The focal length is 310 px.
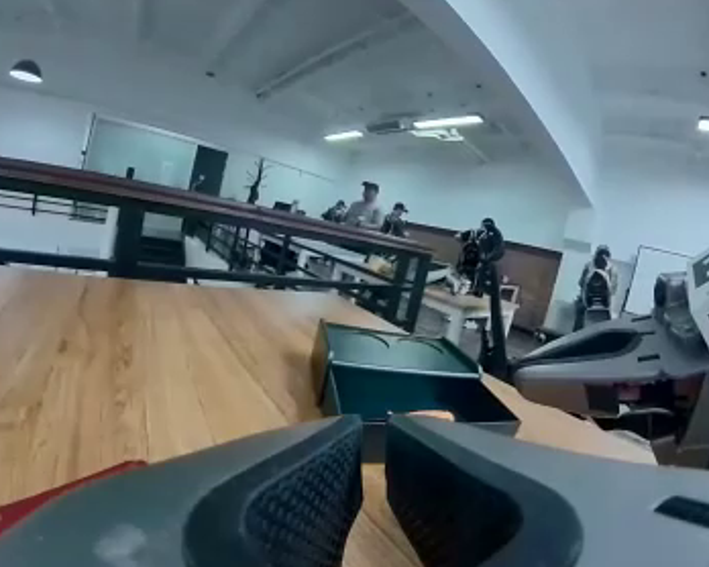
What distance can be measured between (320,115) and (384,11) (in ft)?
10.024

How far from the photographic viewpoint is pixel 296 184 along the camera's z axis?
17.346ft

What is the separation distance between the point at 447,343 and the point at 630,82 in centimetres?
390.6

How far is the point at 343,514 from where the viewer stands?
0.308 feet

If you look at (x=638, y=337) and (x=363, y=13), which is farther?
(x=363, y=13)

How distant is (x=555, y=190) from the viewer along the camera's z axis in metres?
3.921

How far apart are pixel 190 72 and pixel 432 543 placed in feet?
19.359

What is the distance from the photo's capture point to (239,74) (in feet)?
14.603

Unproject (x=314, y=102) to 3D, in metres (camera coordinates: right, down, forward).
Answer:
(-0.766, -3.372, 5.210)

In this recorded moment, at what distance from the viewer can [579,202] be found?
11.590ft

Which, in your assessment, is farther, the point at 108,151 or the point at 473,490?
the point at 108,151

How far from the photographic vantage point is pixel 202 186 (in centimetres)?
496.2

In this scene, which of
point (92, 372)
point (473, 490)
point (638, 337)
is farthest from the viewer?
point (92, 372)

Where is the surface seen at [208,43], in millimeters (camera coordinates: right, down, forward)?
(-2147, -3430, 3508)

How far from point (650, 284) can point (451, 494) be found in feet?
14.996

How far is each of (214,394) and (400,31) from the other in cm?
377.3

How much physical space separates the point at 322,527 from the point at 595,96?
4.476 meters

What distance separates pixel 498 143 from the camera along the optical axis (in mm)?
4474

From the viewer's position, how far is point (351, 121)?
5366mm

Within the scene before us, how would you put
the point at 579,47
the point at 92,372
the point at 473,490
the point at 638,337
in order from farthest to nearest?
1. the point at 579,47
2. the point at 92,372
3. the point at 638,337
4. the point at 473,490

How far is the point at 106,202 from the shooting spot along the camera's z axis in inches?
25.83

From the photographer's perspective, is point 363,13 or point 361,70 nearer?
point 363,13

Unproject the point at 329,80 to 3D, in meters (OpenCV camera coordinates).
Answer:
(-0.418, -3.153, 4.230)
